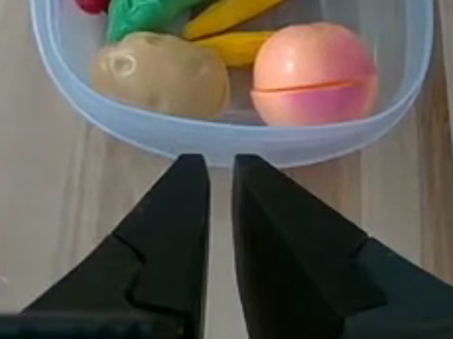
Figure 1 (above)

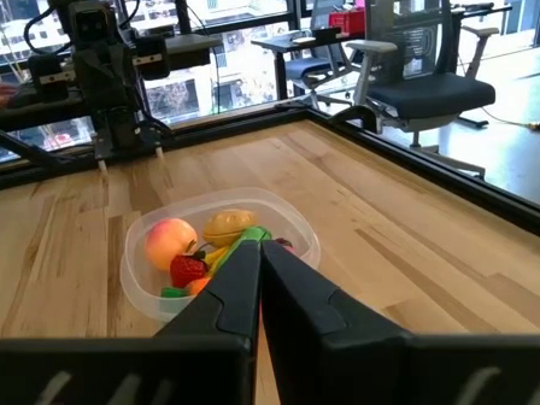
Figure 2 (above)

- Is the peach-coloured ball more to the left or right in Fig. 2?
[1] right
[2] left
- 2
